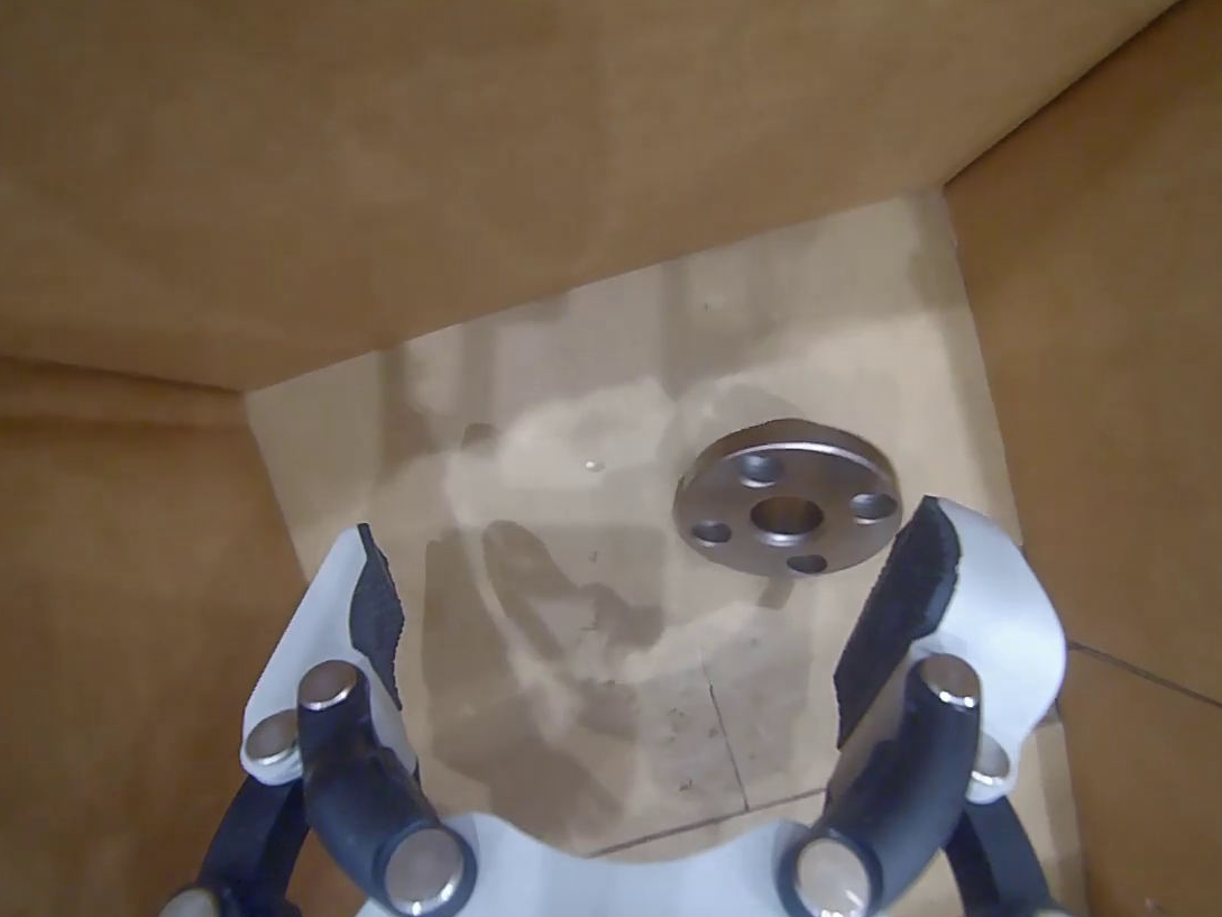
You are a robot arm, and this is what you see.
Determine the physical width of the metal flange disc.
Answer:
0.056 meters
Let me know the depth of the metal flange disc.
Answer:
0.148 meters
